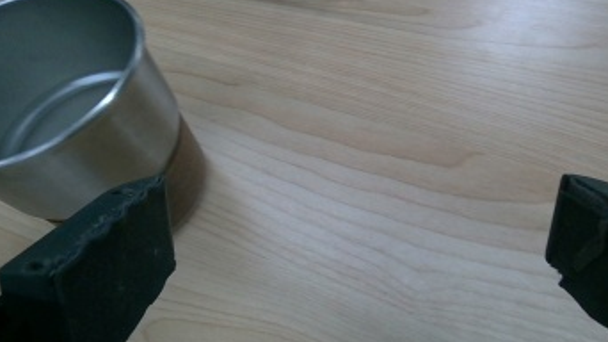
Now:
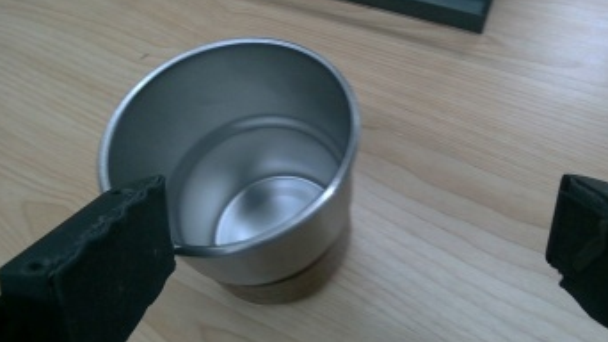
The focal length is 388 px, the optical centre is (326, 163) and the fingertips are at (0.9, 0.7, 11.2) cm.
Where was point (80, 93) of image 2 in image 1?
out of view
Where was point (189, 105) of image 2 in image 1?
[14, 61]
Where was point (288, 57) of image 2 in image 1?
[102, 6]
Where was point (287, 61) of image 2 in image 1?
[102, 10]
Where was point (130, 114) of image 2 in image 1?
out of view
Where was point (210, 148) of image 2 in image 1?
[55, 108]
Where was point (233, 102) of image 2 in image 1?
[66, 58]
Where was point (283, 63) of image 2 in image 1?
[100, 13]
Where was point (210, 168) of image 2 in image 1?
[59, 128]
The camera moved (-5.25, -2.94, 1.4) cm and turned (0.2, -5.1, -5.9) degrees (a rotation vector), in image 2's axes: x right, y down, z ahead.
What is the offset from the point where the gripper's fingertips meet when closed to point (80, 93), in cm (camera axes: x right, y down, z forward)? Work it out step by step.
In image 1: out of view, so can't triangulate
Depth by eye ≈ 25.1 cm
Right of the camera ≈ -16.1 cm
Down from the camera ≈ -4.6 cm
Offset = (right, down, depth) - fingertips = (-16.1, -4.6, 25.1) - (0.9, 0.7, 11.2) = (-17.0, -5.3, 13.9) cm
Between the fingers? no
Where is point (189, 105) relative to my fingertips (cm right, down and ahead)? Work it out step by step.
In image 1: (14, 61)
Lens distortion: small
Corrected for the turn = (14, 61) rotated by (-0.2, 5.1, 5.9) degrees = (78, 41)
Shift in x = 78 - 189 = -111 px
Pixels from centre = 78 - 326 = -248 px
Depth = (focal length × move right - pixels from centre × move ahead) / shift = (388 × (-5.25) - (-248) × 1.4) / (-111) = (-2037 - (-347.2)) / (-111) = -1689.8 / (-111) = 15.2 cm
Right of the camera = (x - centre x) × depth / focal length = (189 - 326) × 15.2 / 388 = -5.4 cm
Down from the camera = (y - centre y) × depth / focal length = (105 - 163) × 15.2 / 388 = -2.3 cm
Offset = (right, down, depth) - fingertips = (-5.4, -2.3, 15.2) - (0.9, 0.7, 11.2) = (-6.3, -3.0, 4.0) cm
Between the fingers? no
